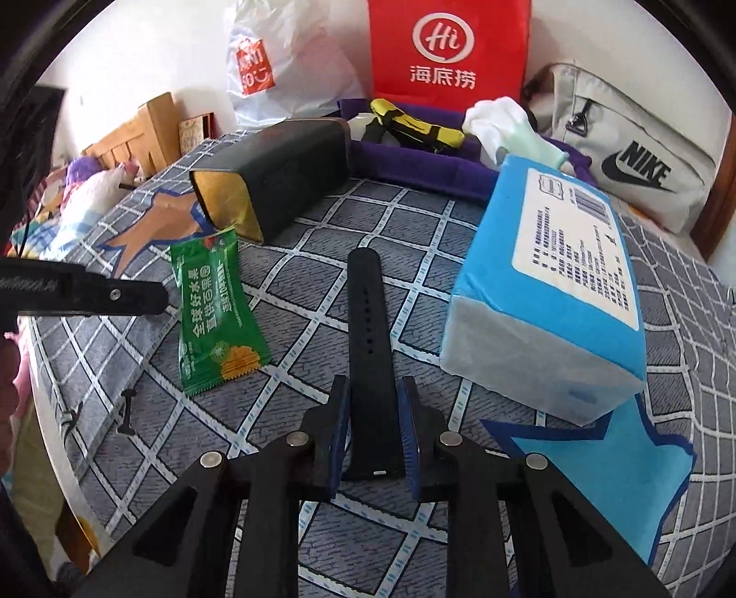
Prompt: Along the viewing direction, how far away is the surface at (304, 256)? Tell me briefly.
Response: 0.180 meters, roughly.

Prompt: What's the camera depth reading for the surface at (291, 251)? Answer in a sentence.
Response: That's 0.184 meters.

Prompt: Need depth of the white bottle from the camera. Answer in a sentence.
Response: The camera can't see the white bottle from here.

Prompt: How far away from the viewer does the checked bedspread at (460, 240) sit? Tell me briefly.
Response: Approximately 0.189 meters.

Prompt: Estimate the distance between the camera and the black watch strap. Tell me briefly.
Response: Maybe 0.150 meters.

